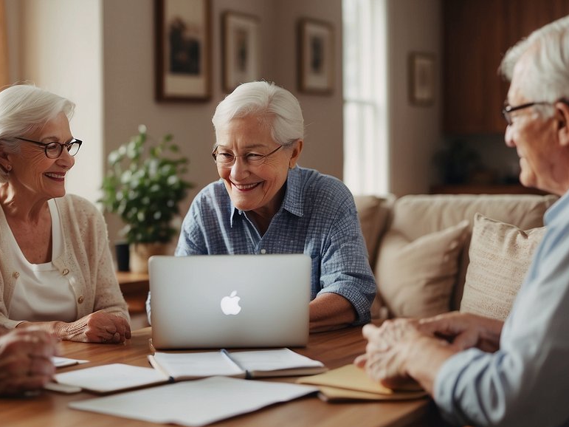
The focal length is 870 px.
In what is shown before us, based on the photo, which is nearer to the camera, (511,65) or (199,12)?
(511,65)

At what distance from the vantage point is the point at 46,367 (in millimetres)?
1462

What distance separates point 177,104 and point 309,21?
4.33 feet

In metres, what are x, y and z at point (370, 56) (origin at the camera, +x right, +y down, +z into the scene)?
(0.65, -1.18, 6.59)

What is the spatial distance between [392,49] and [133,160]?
127 inches

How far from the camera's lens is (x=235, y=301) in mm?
1791

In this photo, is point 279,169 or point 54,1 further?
point 54,1

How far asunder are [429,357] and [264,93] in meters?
1.08

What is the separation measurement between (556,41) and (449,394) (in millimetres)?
573

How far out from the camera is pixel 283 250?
2320 mm

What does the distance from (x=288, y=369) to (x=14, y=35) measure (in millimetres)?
3520

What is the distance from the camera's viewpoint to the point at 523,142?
1.47 meters

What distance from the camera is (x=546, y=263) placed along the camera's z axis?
4.30ft

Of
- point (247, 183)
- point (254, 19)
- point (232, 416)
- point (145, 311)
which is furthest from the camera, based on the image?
point (254, 19)

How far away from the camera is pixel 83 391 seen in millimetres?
1482

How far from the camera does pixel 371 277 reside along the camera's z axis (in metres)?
2.25

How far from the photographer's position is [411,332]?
1.50m

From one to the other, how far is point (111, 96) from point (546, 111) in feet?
11.1

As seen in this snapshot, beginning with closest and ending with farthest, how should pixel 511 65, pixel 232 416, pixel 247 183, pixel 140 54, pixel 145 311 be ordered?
1. pixel 232 416
2. pixel 511 65
3. pixel 247 183
4. pixel 145 311
5. pixel 140 54

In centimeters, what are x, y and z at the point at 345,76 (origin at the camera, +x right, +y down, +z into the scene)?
(45, -101, 642)

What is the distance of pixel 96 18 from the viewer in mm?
4391

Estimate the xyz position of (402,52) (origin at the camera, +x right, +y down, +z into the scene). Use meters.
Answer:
(0.92, -1.26, 6.85)
